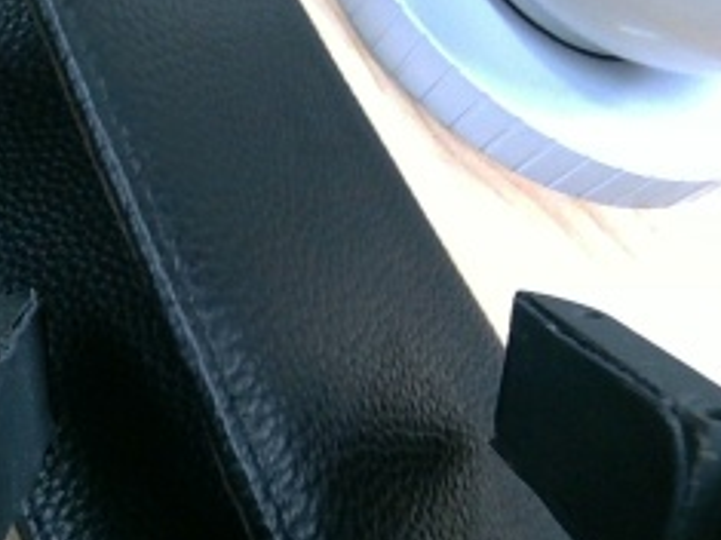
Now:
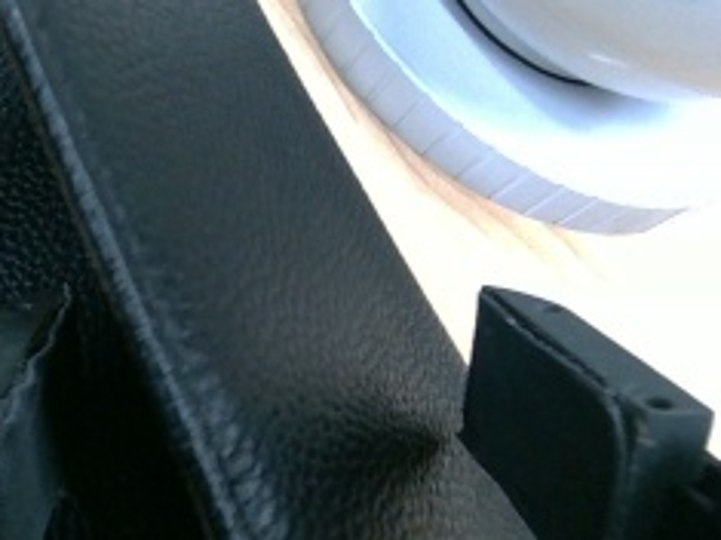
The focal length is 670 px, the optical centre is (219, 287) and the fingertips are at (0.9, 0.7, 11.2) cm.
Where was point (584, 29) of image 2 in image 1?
[613, 0]
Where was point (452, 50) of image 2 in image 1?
[480, 24]
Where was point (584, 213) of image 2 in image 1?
[609, 185]
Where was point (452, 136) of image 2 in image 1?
[479, 108]
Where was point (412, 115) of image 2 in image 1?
[439, 86]
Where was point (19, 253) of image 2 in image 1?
[64, 210]
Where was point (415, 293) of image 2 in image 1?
[452, 277]
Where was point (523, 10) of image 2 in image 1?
out of view
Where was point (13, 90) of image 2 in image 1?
[48, 58]
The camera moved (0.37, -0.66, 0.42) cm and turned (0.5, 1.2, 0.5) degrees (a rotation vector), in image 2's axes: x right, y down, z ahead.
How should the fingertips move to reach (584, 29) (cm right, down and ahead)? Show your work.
Same point in image 1: (613, 0)
Lens distortion: small
Corrected for the turn = (613, 0) rotated by (-0.5, -1.2, -0.5) degrees = (591, 7)
Shift in y = 7 - 29 = -22 px
Pixels from centre = 7 - 287 = -280 px
Depth = (focal length × move down - pixels from centre × move ahead) / shift = (670 × (-0.66) - (-280) × 0.42) / (-22) = (-442.2 - (-117.6)) / (-22) = -324.6 / (-22) = 14.8 cm
Right of the camera = (x - centre x) × depth / focal length = (584 - 219) × 14.8 / 670 = 8.1 cm
Down from the camera = (y - centre y) × depth / focal length = (29 - 287) × 14.8 / 670 = -5.7 cm
From the fingertips = (right, down, depth) - fingertips = (8.1, -5.7, 14.8) - (0.9, 0.7, 11.2) = (7.2, -6.4, 3.6) cm
Between the fingers? no
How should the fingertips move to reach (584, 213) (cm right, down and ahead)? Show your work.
Same point in image 1: (609, 185)
Lens distortion: small
Corrected for the turn = (609, 185) rotated by (-0.5, -1.2, -0.5) degrees = (589, 189)
Shift in y = 189 - 213 = -24 px
Pixels from centre = 189 - 287 = -98 px
Depth = (focal length × move down - pixels from centre × move ahead) / shift = (670 × (-0.66) - (-98) × 0.42) / (-24) = (-442.2 - (-41.16)) / (-24) = -401.04 / (-24) = 16.7 cm
Right of the camera = (x - centre x) × depth / focal length = (584 - 219) × 16.7 / 670 = 9.1 cm
Down from the camera = (y - centre y) × depth / focal length = (213 - 287) × 16.7 / 670 = -1.8 cm
From the fingertips = (right, down, depth) - fingertips = (9.1, -1.8, 16.7) - (0.9, 0.7, 11.2) = (8.2, -2.5, 5.5) cm
Between the fingers? no
